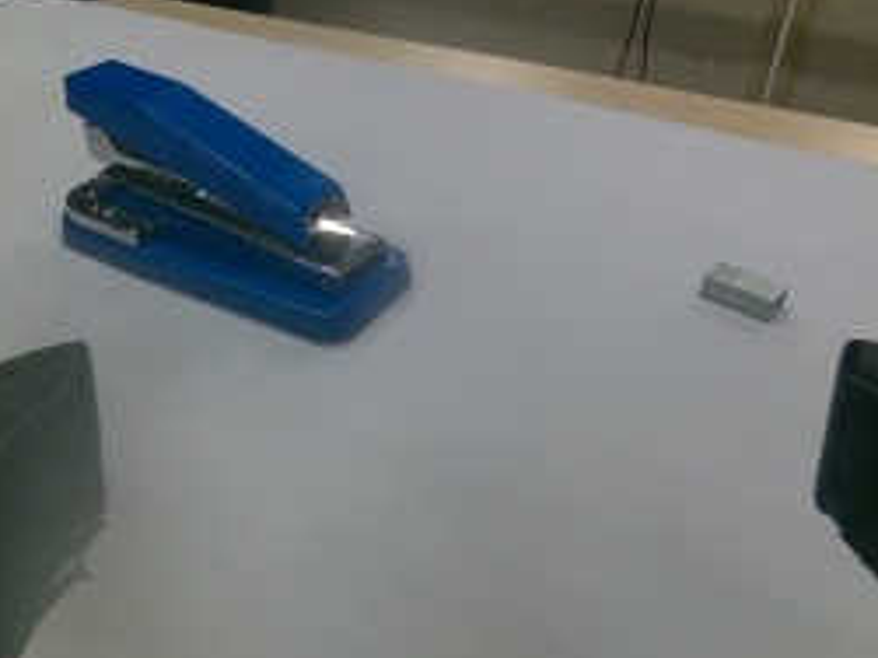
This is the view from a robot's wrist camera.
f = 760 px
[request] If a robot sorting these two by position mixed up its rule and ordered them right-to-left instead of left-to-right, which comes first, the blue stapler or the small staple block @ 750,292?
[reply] the small staple block
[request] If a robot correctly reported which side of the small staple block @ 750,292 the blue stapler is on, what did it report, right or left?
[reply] left
